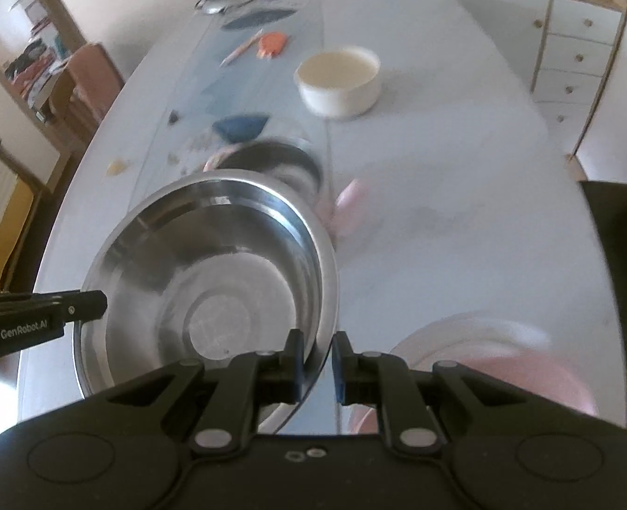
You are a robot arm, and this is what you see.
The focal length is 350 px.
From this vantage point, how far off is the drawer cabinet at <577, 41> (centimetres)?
65.9 cm
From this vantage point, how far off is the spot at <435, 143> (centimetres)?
39.1 cm
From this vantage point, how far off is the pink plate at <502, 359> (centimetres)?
22.7 cm
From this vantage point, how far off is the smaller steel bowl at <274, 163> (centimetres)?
35.2 cm
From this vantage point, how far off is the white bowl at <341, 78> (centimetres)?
44.9 cm
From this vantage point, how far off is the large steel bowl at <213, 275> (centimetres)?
20.9 cm
